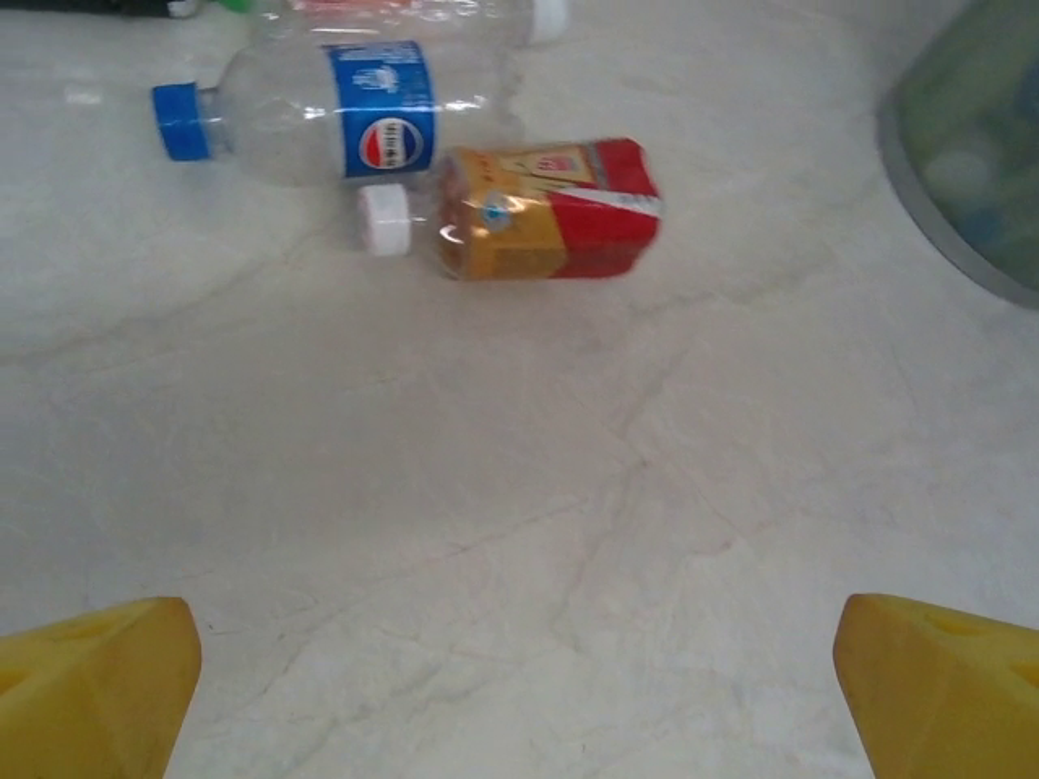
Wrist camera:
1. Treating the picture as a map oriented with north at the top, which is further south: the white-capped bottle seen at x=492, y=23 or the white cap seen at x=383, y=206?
the white cap
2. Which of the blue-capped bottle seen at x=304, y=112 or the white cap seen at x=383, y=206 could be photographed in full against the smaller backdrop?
the white cap
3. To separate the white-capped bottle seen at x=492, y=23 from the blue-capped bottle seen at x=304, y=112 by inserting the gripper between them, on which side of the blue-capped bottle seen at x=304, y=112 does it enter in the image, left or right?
right
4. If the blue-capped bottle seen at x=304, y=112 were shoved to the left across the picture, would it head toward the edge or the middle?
the edge
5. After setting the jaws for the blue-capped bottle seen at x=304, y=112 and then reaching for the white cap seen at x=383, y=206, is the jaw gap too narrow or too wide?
too wide
